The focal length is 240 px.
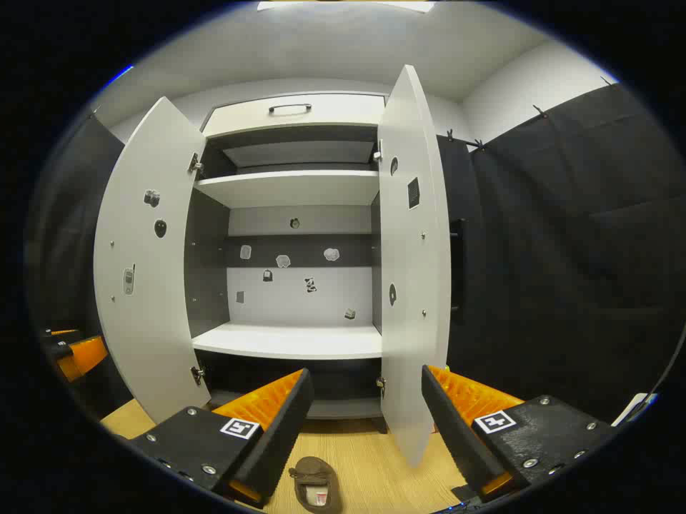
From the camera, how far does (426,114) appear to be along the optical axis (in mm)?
237

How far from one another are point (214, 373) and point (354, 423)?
465mm

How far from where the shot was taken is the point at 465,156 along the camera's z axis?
3.502 ft

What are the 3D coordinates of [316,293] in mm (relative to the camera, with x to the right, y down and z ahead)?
(-92, 139, 765)

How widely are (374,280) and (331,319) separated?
0.219 metres

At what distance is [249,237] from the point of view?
0.771 meters

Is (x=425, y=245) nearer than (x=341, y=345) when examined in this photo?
Yes

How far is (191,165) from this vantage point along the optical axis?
18.07 inches

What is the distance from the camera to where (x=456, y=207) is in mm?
1028

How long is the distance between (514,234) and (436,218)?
38.77 inches

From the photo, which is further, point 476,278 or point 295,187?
point 476,278

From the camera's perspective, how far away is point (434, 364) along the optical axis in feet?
0.701

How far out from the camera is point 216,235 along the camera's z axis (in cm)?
67.1

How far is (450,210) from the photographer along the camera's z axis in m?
1.024

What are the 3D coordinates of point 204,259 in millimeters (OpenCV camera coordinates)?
(-417, 6, 596)

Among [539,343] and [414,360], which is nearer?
[414,360]

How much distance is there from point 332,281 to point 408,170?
53.9cm
